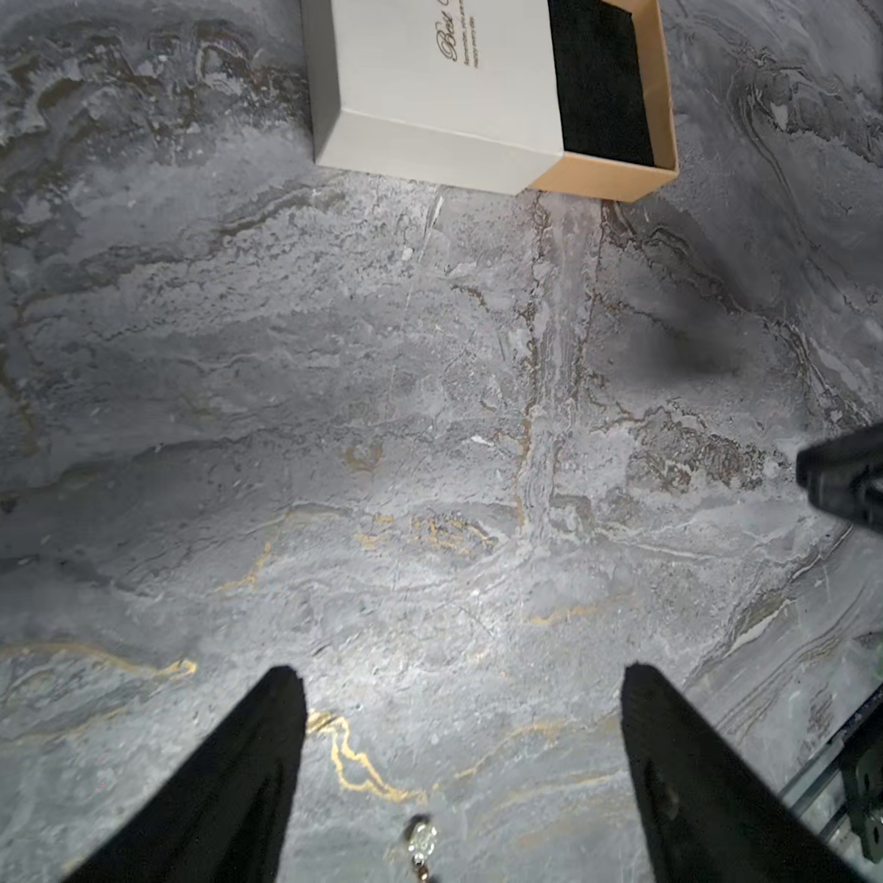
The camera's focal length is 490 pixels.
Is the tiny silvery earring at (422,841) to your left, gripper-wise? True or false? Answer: true
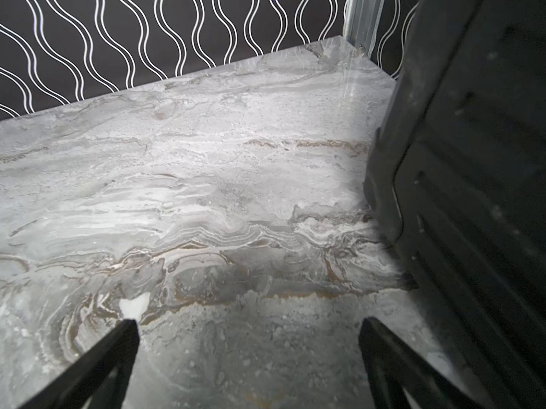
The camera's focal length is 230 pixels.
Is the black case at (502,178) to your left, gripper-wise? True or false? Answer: false
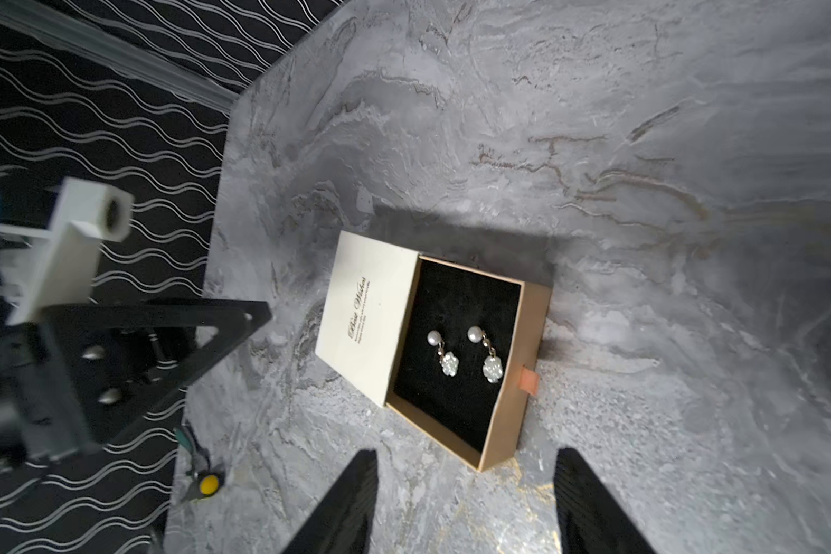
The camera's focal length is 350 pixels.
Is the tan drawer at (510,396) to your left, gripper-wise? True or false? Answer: false
